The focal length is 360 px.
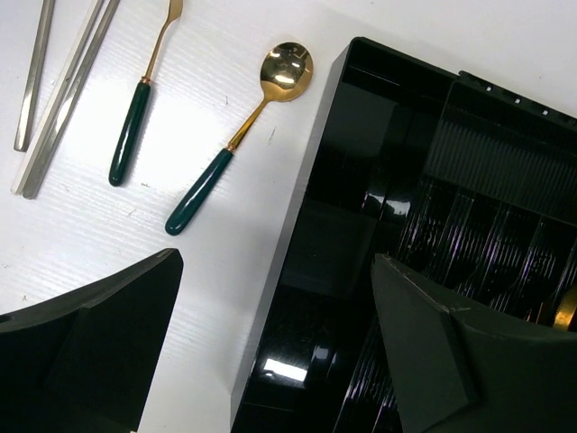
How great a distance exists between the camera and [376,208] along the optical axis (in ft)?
1.04

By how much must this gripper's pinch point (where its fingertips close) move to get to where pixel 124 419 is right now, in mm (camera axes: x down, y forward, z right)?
(41, -48, -41)

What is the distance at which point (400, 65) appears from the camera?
0.879ft

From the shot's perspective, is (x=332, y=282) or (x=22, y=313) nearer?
(x=22, y=313)

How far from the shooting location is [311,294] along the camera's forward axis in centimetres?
32.0

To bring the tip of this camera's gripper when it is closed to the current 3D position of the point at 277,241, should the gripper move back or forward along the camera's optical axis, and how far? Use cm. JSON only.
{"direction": "forward", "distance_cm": 16.2}

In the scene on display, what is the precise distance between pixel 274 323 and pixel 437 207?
0.18m

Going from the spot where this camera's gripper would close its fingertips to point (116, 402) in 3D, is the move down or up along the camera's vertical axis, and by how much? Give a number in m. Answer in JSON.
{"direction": "down", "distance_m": 0.034}

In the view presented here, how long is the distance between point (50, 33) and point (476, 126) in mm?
362

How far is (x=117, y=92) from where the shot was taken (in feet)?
0.91

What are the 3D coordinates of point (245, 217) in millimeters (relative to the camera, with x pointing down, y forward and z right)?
(-2, 305, -37)

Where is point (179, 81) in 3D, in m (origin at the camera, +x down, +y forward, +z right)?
(-0.111, 0.284, -0.088)

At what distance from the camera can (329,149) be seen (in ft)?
1.00

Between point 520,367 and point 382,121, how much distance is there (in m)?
0.28

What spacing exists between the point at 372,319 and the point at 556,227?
0.18 meters

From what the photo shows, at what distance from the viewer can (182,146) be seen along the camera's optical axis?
0.29m

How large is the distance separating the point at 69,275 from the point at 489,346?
1.032 ft

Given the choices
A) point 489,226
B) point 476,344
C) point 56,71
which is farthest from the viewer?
point 489,226

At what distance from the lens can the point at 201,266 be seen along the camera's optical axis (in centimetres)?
30.5

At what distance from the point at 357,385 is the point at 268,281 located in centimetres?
12.7

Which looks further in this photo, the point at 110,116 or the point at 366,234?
the point at 366,234

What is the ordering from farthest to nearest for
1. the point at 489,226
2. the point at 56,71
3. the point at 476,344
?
1. the point at 489,226
2. the point at 56,71
3. the point at 476,344

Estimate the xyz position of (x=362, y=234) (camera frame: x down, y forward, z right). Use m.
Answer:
(0.014, 0.320, 0.067)

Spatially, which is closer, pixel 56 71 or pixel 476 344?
pixel 476 344

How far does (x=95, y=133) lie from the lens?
0.917 ft

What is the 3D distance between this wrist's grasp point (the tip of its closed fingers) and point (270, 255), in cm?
16.4

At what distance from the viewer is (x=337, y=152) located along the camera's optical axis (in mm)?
307
